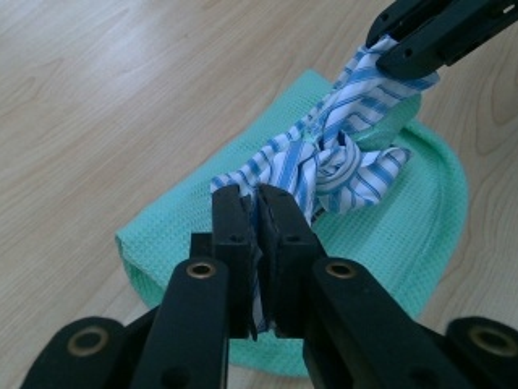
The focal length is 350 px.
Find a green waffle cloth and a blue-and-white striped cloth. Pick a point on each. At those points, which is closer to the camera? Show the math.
Green waffle cloth: pixel (399, 235), depth ≈ 17.8 cm
Blue-and-white striped cloth: pixel (311, 161), depth ≈ 14.1 cm
Depths: 14.1 < 17.8
Closer to the camera: blue-and-white striped cloth
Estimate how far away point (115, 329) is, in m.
0.06
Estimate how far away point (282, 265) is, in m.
0.08
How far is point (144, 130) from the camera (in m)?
0.23
